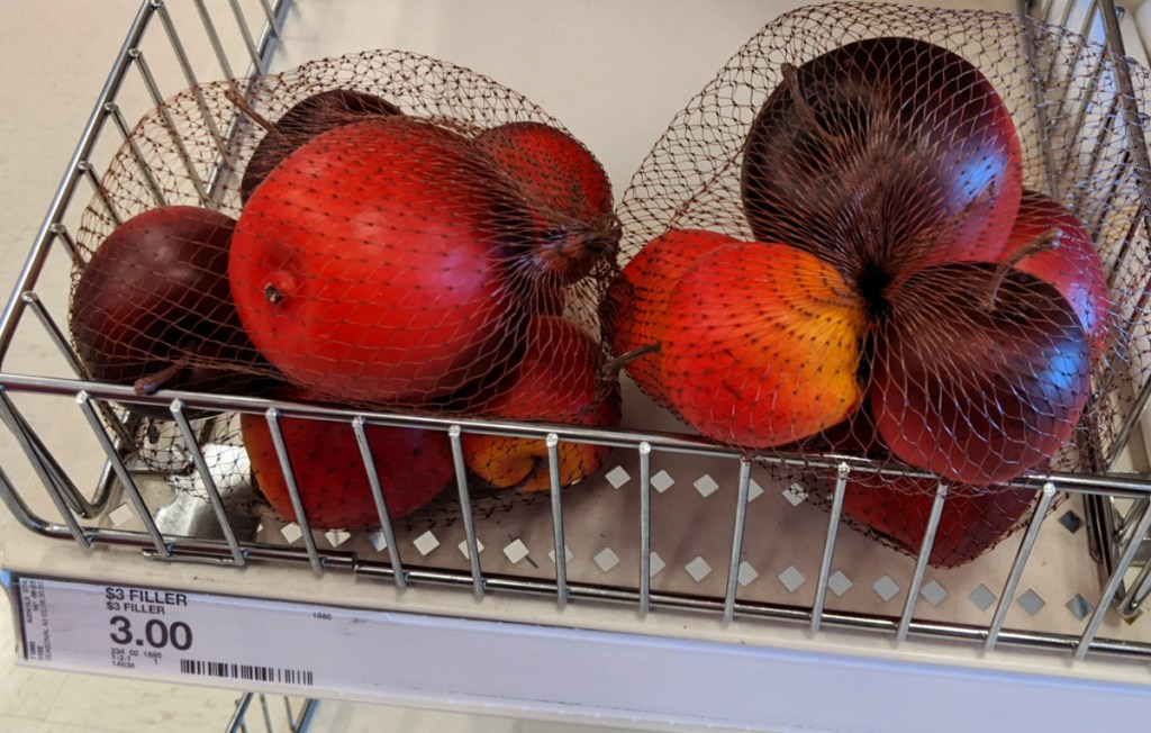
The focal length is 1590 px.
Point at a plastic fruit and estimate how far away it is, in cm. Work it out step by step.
Position in the image: (381, 263)
Opposite edges: (232, 282), (519, 247)
Apparent size = sqrt((519 - 232)**2 + (282 - 247)**2) = 289 px
Real size ~ 7.9 cm
Distance from the camera = focal length * real size / apparent size = 1590 * 7.9 / 289 = 43.5 cm
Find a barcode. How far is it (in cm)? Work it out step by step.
Position in the image: (246, 672)
Opposite edges: (180, 666), (313, 678)
Apparent size = sqrt((313 - 180)**2 + (678 - 666)**2) = 134 px
Real size ~ 4.1 cm
Distance from the camera = focal length * real size / apparent size = 1590 * 4.1 / 134 = 48.6 cm
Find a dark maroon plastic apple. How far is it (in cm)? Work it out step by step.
Position in the image: (882, 161)
Opposite edges: (745, 156), (1021, 165)
Apparent size = sqrt((1021 - 745)**2 + (165 - 156)**2) = 276 px
Real size ~ 8.0 cm
Distance from the camera = focal length * real size / apparent size = 1590 * 8.0 / 276 = 46.1 cm
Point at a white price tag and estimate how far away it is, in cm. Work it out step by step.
Position in the image: (171, 633)
Opposite edges: (20, 620), (329, 646)
Apparent size = sqrt((329 - 20)**2 + (646 - 620)**2) = 310 px
Real size ~ 9.5 cm
Distance from the camera = focal length * real size / apparent size = 1590 * 9.5 / 310 = 48.7 cm
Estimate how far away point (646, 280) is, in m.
0.469
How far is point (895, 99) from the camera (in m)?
0.462
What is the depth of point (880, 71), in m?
0.469
